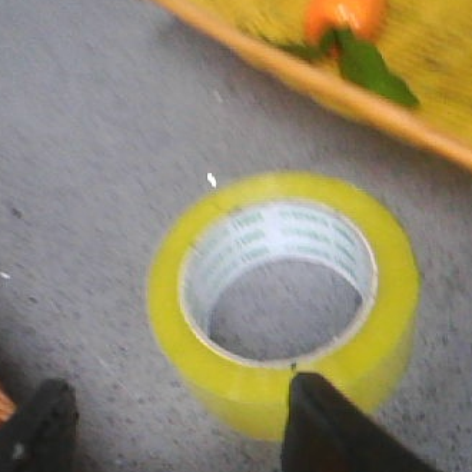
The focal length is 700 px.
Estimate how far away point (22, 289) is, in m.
0.369
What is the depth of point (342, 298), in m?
0.327
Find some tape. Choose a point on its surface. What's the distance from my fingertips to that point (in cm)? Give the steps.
Where the fingertips would meet: at (171, 459), depth ≈ 11.6 cm
Tape: at (263, 219), depth ≈ 31.8 cm
Forward = object depth - fingertip depth = 31.8 - 11.6 = 20.2 cm
Right of the fingertips ≈ 4.1 cm
Down from the fingertips ≈ -5.1 cm
Straight-line distance = √(forward² + right² + down²) = √(20.2² + 4.1² + (-5.1)²) = 21.2 cm
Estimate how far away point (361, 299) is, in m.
0.324
